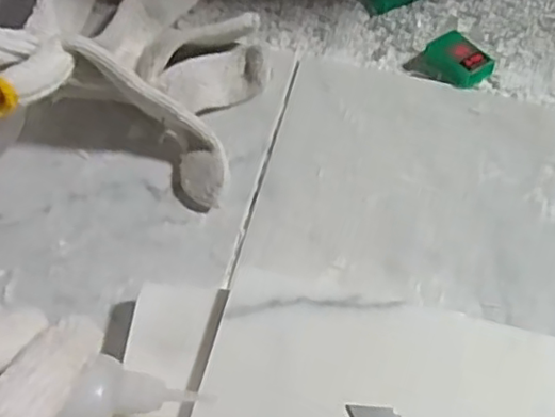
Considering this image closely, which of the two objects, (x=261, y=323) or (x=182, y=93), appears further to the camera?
(x=182, y=93)

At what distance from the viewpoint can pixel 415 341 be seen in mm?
295

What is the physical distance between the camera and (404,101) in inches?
14.84

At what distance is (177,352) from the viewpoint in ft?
1.024

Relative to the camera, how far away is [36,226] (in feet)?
1.200

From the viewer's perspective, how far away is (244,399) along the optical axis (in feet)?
0.958

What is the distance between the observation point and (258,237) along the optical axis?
1.160ft

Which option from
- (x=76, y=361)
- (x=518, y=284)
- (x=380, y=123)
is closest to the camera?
(x=76, y=361)

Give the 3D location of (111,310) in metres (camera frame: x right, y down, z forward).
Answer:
(-0.080, 0.050, 0.344)

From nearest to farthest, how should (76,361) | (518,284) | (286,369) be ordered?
(76,361) < (286,369) < (518,284)

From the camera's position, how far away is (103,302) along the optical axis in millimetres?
345

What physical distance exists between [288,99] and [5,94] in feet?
0.482

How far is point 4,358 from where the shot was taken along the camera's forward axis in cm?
25.9

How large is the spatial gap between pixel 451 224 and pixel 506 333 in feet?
0.242

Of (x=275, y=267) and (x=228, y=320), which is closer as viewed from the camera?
(x=228, y=320)

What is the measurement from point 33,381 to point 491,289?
21.1cm

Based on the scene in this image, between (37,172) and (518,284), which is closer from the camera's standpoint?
(518,284)

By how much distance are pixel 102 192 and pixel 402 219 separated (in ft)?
0.519

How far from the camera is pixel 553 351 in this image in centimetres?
28.5

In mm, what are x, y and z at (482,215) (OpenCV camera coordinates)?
(109, 4, 347)

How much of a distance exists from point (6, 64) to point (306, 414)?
20.4 cm

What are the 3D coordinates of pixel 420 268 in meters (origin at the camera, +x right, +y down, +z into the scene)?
(0.073, 0.031, 0.339)

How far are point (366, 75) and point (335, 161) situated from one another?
6.0cm
